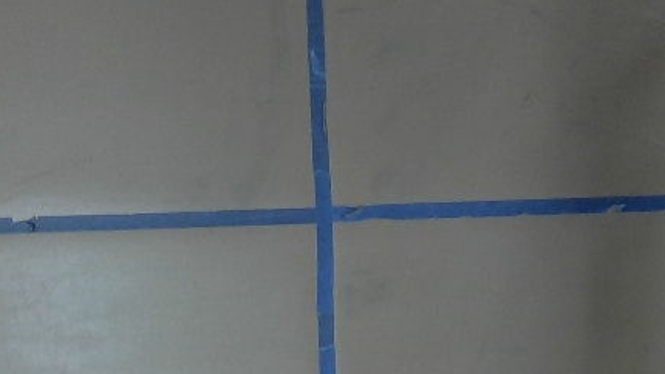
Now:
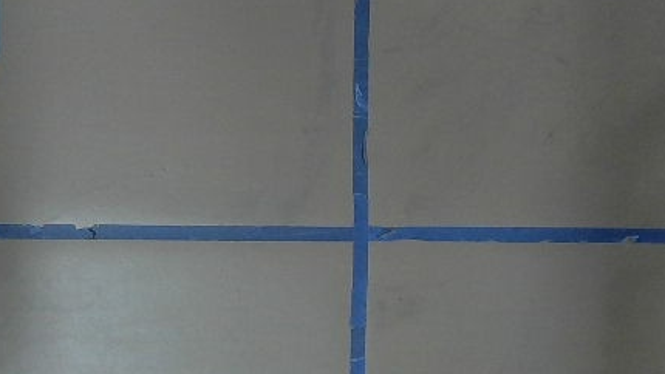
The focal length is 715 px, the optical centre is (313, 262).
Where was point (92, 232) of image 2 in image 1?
[31, 225]
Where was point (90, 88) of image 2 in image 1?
[16, 66]
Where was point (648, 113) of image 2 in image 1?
[635, 69]
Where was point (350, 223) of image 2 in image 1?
[312, 203]
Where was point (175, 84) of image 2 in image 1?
[110, 56]
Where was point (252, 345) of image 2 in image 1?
[213, 338]
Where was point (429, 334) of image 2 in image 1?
[401, 318]
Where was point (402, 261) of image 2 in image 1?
[370, 242]
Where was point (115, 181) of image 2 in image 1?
[52, 168]
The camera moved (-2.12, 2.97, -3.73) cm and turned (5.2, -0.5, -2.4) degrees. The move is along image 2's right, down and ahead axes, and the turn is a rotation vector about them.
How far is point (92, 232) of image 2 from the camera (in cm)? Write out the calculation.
Match in image 1: (31, 225)
Lens distortion: small
Without the rotation = (31, 225) rotated by (-5.2, 0.5, 2.4) degrees = (39, 278)
Shift in x = 39 − 92 = -53 px
Pixels from centre = 39 − 313 = -274 px
Depth = (focal length × move right − pixels from centre × move ahead) ÷ shift = (715 × (-2.12) − (-274) × (-3.73)) ÷ (-53) = (-1515.8 − 1022.02) ÷ (-53) = -2537.82 ÷ (-53) = 47.9 cm
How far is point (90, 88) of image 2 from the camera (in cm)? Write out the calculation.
Match in image 1: (16, 66)
Lens distortion: small
Without the rotation = (16, 66) rotated by (-5.2, 0.5, 2.4) degrees = (36, 123)
Shift in x = 36 − 90 = -54 px
Pixels from centre = 36 − 313 = -277 px
Depth = (focal length × move right − pixels from centre × move ahead) ÷ shift = (715 × (-2.12) − (-277) × (-3.73)) ÷ (-54) = (-1515.8 − 1033.21) ÷ (-54) = -2549.01 ÷ (-54) = 47.2 cm
